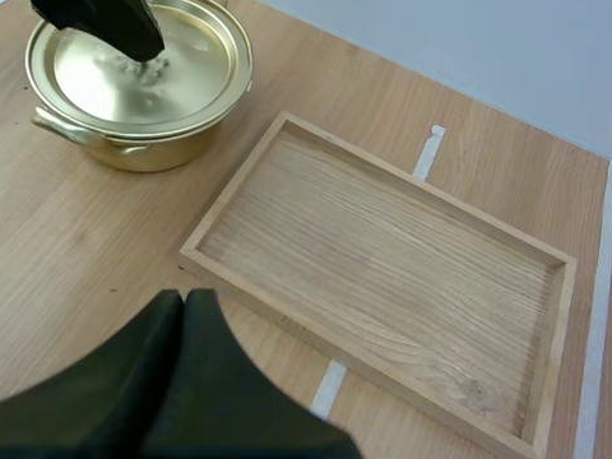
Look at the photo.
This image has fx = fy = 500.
Prompt: What depth does the camera see the lid at?
Response: roughly 36.1 cm

Prompt: What's the z-distance of the wooden tray from the camera?
Response: roughly 36.3 cm

Prompt: Tell me the actual length of the wooden tray.
Response: roughly 25.9 cm

